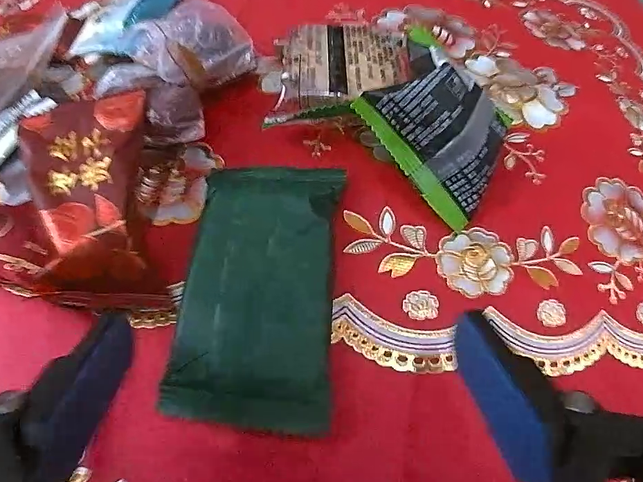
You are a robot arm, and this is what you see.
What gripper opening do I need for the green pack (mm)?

48

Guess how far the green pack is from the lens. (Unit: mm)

130

